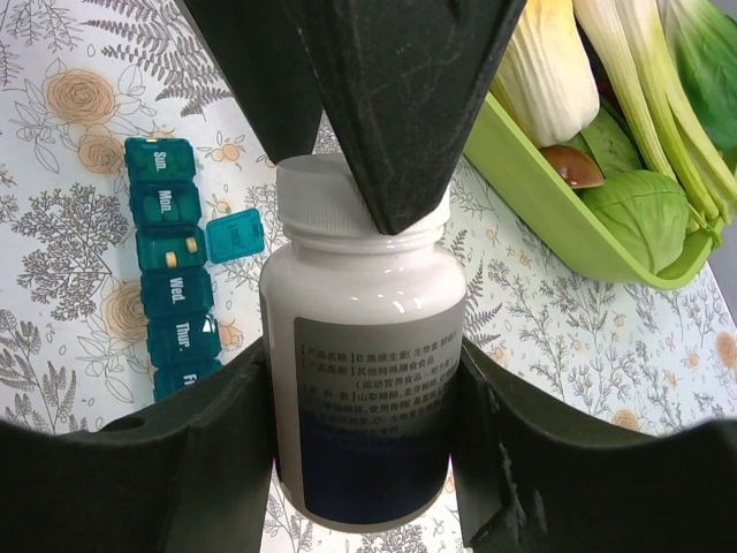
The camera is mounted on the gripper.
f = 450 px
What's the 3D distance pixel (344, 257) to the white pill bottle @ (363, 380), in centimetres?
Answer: Roughly 2.6 cm in a straight line.
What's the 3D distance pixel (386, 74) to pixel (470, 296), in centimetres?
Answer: Roughly 33.3 cm in a straight line.
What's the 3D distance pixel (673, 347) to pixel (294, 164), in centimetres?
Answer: Roughly 52.3 cm in a straight line.
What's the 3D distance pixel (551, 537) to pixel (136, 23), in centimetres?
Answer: Roughly 38.7 cm in a straight line.
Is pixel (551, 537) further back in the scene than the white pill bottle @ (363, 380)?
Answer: No.
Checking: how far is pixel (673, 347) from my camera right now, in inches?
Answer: I'd say 18.9 in.
